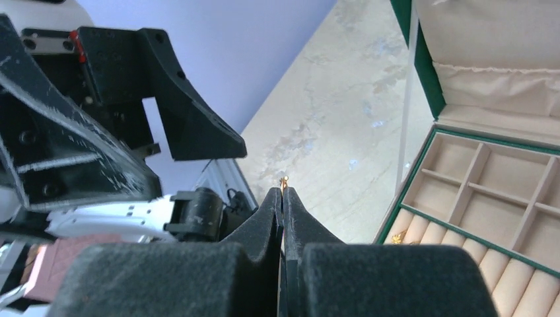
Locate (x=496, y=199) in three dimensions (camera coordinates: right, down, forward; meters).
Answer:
(0.183, 0.031, 0.245)

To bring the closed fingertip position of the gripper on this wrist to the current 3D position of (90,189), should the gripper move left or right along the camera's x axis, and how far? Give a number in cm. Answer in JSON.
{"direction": "left", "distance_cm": 10.0}

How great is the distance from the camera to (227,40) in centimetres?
61.6

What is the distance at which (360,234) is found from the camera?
1.236ft

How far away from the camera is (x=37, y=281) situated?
1.815 ft

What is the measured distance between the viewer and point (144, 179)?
13.2cm

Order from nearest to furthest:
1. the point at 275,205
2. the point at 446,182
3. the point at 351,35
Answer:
1. the point at 275,205
2. the point at 446,182
3. the point at 351,35

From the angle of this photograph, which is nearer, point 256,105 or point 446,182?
point 446,182

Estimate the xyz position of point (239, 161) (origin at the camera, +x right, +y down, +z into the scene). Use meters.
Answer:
(-0.108, -0.004, 0.672)

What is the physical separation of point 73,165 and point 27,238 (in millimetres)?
415

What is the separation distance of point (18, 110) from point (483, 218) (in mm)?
335

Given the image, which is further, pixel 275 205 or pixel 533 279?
pixel 533 279

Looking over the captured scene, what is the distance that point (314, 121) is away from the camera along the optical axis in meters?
0.53

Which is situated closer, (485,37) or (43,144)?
(43,144)

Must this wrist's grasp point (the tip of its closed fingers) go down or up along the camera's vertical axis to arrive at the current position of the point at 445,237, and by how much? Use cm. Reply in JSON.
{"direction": "down", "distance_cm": 5.1}

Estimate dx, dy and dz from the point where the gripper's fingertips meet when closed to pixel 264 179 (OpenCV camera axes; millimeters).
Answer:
(-40, 17, 425)

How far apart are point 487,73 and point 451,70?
0.03m

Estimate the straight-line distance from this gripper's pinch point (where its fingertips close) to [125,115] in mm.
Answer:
141

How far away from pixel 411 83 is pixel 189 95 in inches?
12.93

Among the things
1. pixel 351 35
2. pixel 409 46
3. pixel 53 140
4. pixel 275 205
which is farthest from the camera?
pixel 351 35

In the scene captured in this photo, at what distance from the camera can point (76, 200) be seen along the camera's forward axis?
0.15 meters

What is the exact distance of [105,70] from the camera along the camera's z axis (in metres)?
0.19

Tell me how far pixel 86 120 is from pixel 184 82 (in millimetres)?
84

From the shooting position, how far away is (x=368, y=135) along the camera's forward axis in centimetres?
42.9

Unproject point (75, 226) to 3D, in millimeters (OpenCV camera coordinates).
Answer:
(-322, 96, 434)

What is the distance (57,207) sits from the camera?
155 millimetres

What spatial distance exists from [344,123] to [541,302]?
33.0 cm
